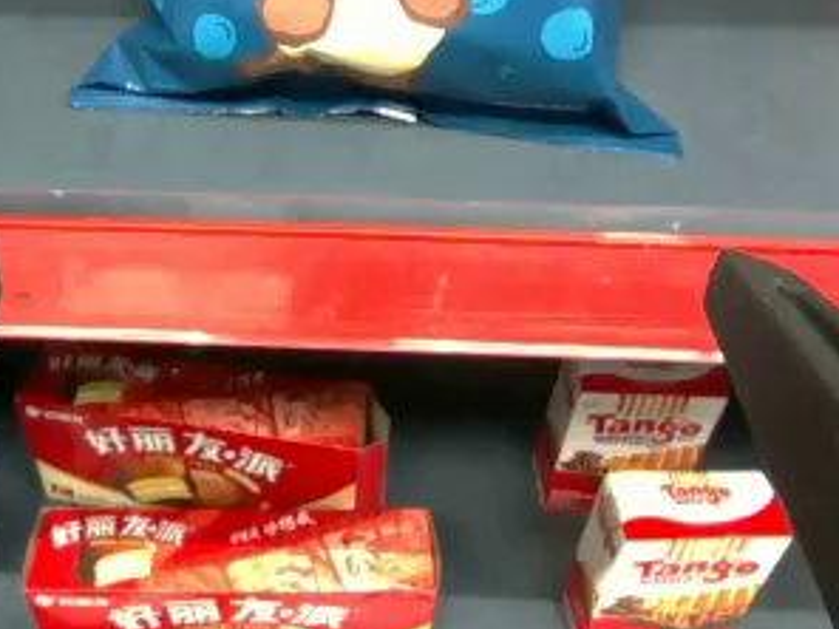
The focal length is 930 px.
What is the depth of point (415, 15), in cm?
30.6
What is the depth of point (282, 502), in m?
0.65
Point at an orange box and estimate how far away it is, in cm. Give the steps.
Pixel: (199, 596)
Opposite edges: (26, 596), (435, 596)
Size in pixels = 435 - 26 = 409 px
Real size ≈ 23.9 cm
Depth = focal length × real size / size in pixels = 930 × 23.9 / 409 = 54.3 cm
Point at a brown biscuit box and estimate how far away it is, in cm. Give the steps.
Pixel: (162, 432)
Opposite edges: (23, 426), (386, 433)
Size in pixels = √((386 - 23)² + (433 - 426)²) = 363 px
Real size ≈ 25.1 cm
Depth = focal length × real size / size in pixels = 930 × 25.1 / 363 = 64.3 cm
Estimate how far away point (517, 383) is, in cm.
76.1
